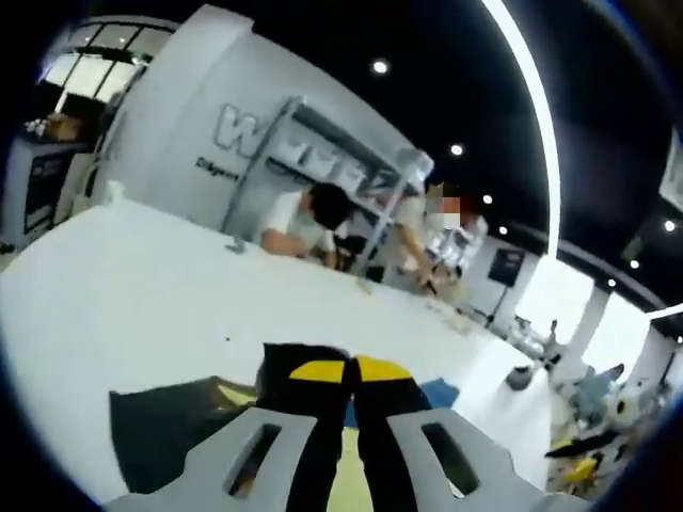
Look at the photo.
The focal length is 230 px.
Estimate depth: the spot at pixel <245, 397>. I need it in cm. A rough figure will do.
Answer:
approx. 22 cm
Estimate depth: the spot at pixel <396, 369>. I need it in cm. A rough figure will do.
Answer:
approx. 9 cm
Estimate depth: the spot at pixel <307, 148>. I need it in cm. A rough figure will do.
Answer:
approx. 200 cm
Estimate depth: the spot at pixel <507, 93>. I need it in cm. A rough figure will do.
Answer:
approx. 135 cm
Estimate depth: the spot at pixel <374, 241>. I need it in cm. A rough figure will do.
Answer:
approx. 268 cm
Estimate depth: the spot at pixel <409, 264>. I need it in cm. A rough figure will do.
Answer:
approx. 153 cm
